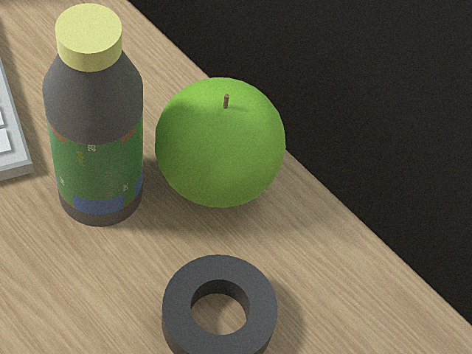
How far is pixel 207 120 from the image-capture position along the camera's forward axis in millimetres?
457

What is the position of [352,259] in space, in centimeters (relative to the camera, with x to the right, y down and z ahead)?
(6.8, 4.9, 49.8)

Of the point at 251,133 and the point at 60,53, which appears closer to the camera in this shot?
the point at 60,53

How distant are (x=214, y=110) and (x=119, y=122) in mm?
66

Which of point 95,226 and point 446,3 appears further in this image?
point 446,3

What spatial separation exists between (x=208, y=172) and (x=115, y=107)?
0.074m

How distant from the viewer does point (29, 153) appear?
1.643 feet

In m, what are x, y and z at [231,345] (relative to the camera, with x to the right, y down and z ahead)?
(-0.002, 0.088, 0.443)

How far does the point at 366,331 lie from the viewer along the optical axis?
0.475m

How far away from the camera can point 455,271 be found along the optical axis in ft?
3.651

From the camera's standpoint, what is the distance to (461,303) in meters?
1.144

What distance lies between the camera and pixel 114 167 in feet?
1.454

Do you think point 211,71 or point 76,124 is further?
point 211,71

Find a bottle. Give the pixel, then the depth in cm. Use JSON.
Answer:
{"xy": [94, 118], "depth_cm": 40.5}

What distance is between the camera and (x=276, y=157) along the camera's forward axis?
472 millimetres

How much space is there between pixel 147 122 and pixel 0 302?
14.5 cm

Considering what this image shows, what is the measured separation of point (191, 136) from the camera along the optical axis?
0.456 meters

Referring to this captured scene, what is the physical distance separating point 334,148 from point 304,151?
7.5 cm
